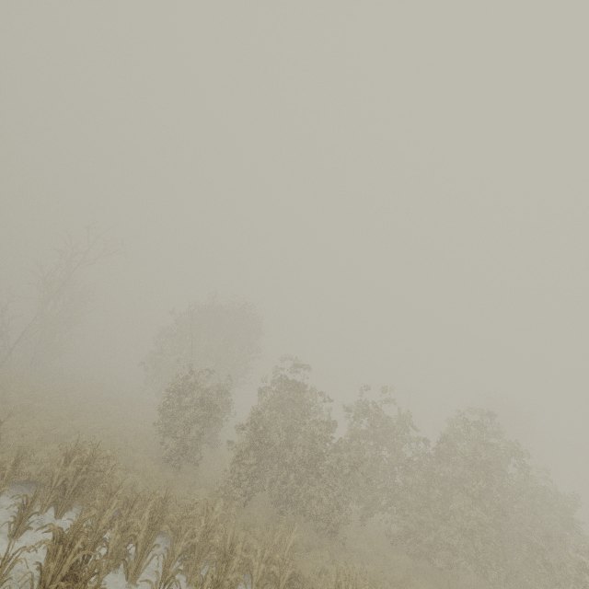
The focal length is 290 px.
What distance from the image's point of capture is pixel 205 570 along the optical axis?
8.44 meters

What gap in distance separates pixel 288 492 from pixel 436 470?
6.92m

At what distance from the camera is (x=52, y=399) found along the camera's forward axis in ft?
65.1

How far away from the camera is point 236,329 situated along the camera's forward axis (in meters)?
34.6

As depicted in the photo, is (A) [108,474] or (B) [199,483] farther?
(B) [199,483]

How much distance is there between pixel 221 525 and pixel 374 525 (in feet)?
39.6

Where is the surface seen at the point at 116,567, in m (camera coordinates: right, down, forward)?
(-4.41, 6.76, 7.29)

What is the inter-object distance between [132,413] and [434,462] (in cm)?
2213

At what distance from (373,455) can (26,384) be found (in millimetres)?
24751

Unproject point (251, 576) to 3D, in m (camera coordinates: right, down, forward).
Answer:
(-1.07, 7.08, 7.39)

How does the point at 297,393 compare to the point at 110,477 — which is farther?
the point at 297,393

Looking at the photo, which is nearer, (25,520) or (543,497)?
(25,520)

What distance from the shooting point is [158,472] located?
43.0 feet

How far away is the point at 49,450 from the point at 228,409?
9.86 meters

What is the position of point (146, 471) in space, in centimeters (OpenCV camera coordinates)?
(-616, 739, 1228)

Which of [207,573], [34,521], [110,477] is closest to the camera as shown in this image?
[207,573]

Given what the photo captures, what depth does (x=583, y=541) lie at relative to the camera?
1402 centimetres

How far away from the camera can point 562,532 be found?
1399 centimetres

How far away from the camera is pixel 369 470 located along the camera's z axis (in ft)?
48.1

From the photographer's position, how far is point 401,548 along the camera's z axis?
536 inches

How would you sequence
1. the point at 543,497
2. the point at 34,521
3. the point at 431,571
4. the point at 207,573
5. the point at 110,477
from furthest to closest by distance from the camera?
the point at 543,497 → the point at 431,571 → the point at 110,477 → the point at 34,521 → the point at 207,573
